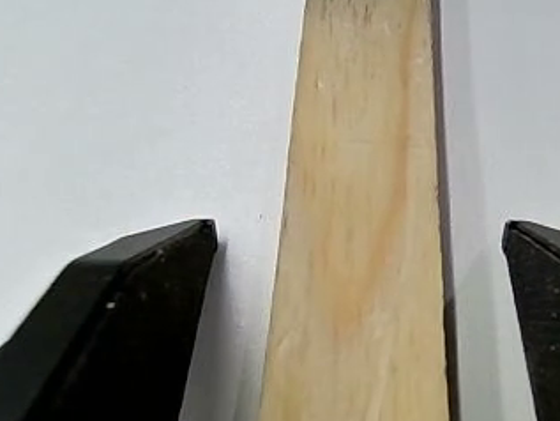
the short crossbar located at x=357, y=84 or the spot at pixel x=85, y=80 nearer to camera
I'd say the short crossbar located at x=357, y=84.
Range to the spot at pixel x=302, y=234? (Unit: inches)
Roughly 3.5 inches.
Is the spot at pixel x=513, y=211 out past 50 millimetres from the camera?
yes
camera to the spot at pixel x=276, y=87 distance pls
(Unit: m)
The depth is 0.123 metres.
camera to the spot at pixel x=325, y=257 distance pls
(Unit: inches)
It's 3.4 inches away.
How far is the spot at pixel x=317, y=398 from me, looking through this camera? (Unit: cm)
Somewhere near 7.5 centimetres.
